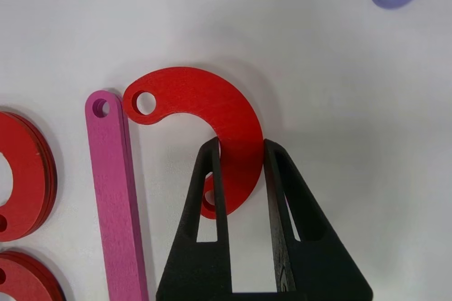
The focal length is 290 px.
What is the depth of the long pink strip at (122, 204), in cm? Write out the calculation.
Actual size ≈ 2.0 cm
Opposite edges: (97, 207), (137, 203)
Size in pixels = √((137 − 97)² + (207 − 203)²) = 40 px
Depth = focal length × actual size / size in pixels = 290 × 2.0 / 40 = 14.5 cm
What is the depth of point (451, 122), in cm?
11.4
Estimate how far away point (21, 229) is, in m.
0.153
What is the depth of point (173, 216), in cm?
14.1
